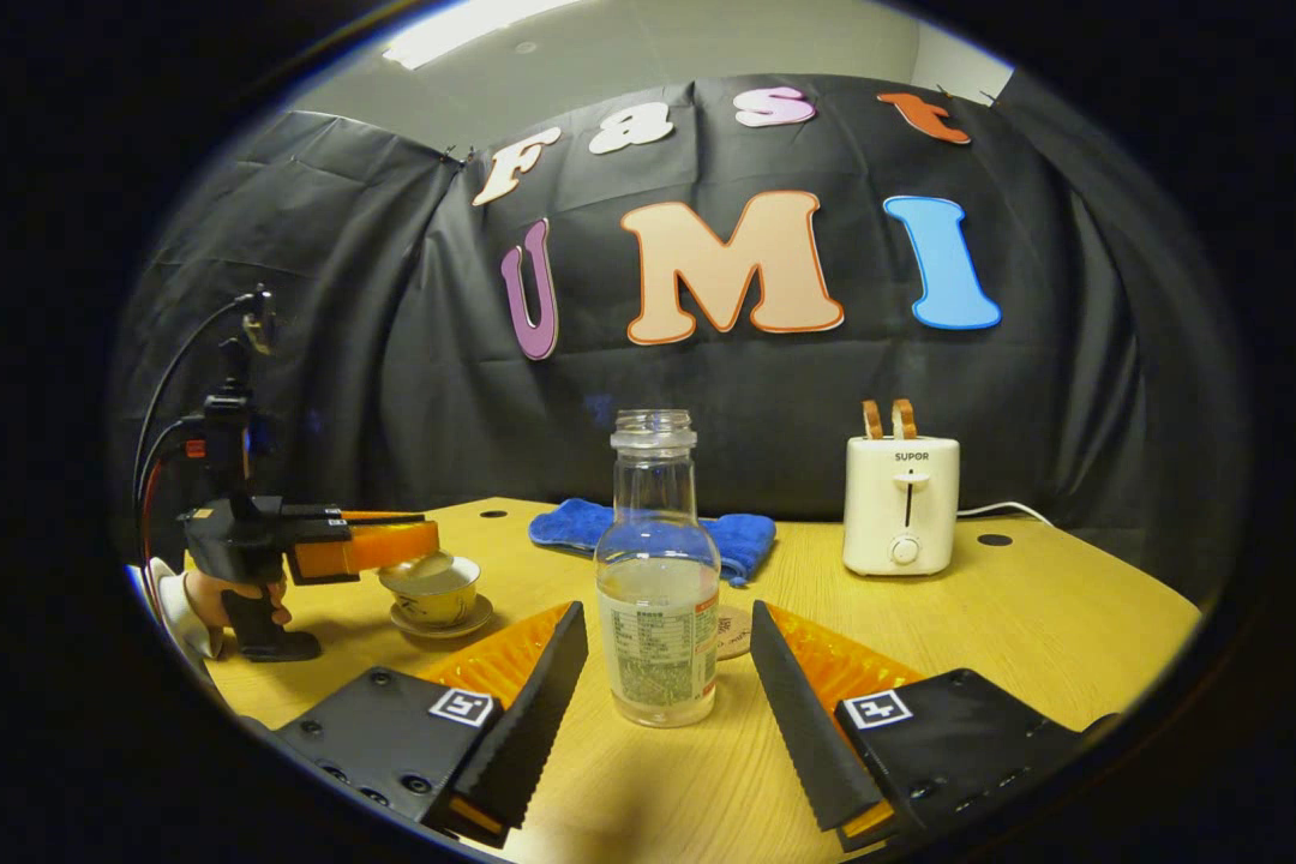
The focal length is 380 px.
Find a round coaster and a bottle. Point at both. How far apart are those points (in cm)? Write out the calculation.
Round coaster: at (735, 625), depth ~ 28.0 cm
Bottle: at (655, 553), depth ~ 15.3 cm
Offset across the image ~ 13.0 cm
Depth offset = 28.0 - 15.3 = 12.7 cm
Distance = sqrt(offset across the image**2 + depth offset**2) = sqrt(13.0**2 + 12.7**2) = 18.2 cm
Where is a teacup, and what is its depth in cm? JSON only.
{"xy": [431, 583], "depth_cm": 22.7}
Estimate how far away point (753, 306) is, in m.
0.585
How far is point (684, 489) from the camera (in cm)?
16.8
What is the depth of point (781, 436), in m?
0.599
